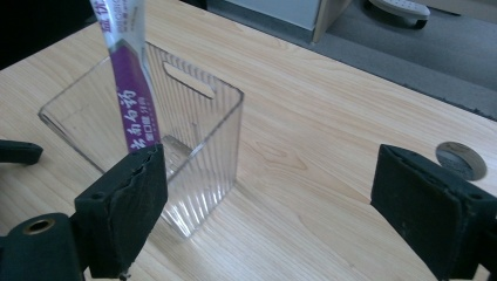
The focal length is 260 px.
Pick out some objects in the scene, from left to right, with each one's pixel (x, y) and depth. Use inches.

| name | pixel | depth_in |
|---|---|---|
| purple toothpaste tube | [121, 21] | 6.3 |
| clear plastic bin | [199, 114] | 8.4 |

